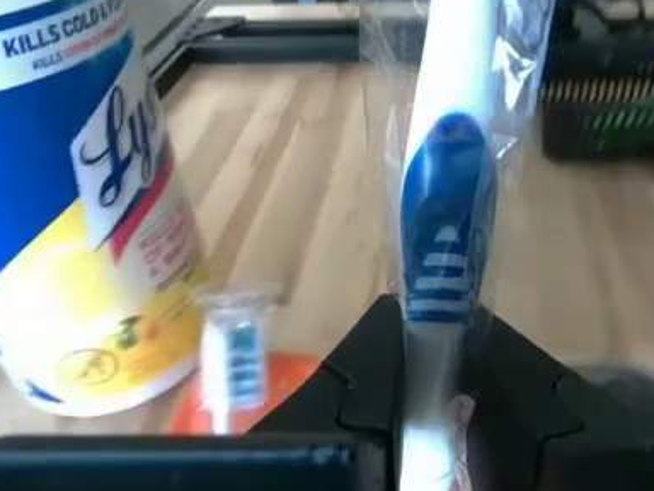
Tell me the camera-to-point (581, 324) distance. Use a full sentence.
Seen from the camera, point (581, 324) lies at a depth of 28.0 cm.
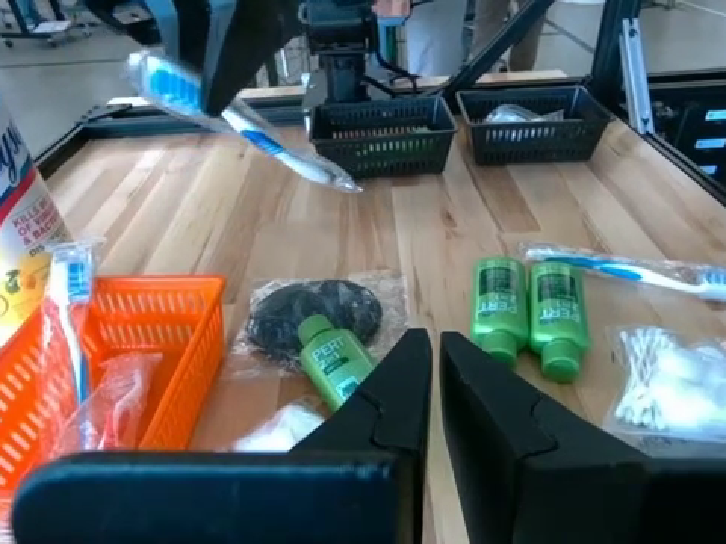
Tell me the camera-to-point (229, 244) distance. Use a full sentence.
Seen from the camera, point (229, 244) lies at a depth of 46.2 cm.
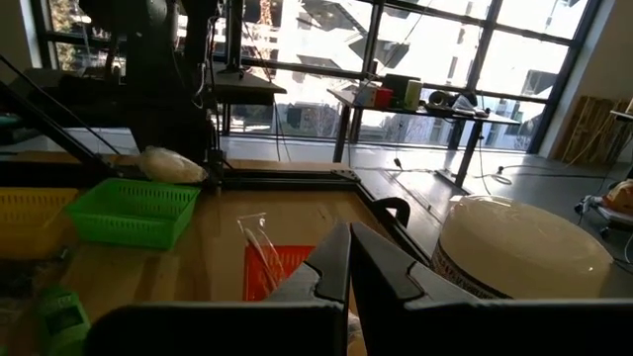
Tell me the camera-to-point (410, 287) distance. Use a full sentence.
Seen from the camera, point (410, 287) lies at a depth of 6.2 cm.
